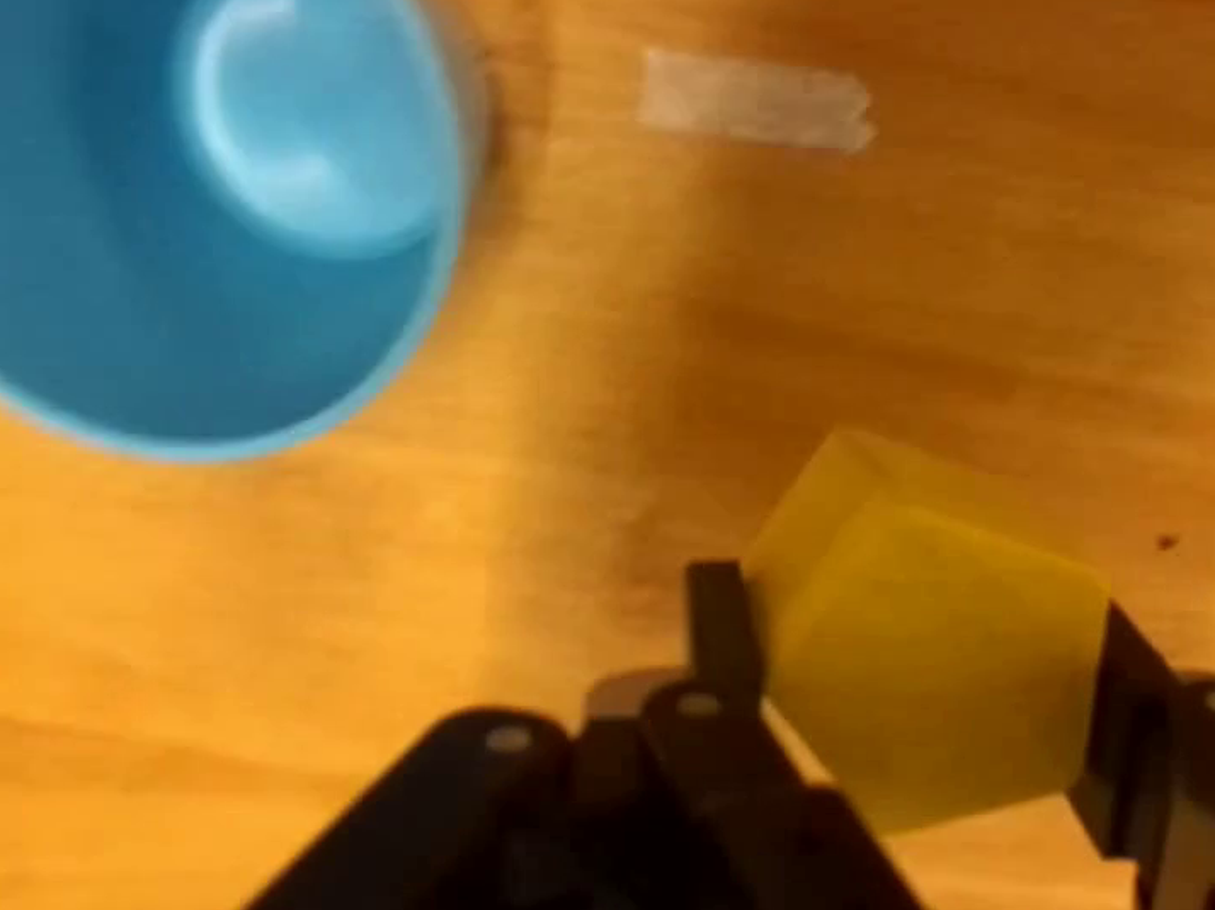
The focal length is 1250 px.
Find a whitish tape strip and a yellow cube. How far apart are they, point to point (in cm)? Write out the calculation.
Whitish tape strip: pixel (756, 101), depth: about 22.7 cm
Yellow cube: pixel (950, 662), depth: about 14.2 cm
Offset across the image: about 9.6 cm
Depth offset = 22.7 - 14.2 = 8.5 cm
Total distance = sqrt(offset across the image^2 + depth offset^2) = sqrt(9.6^2 + 8.5^2) = 12.8 cm
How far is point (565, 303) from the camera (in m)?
0.24
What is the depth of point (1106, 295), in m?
0.24
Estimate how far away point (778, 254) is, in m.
0.24
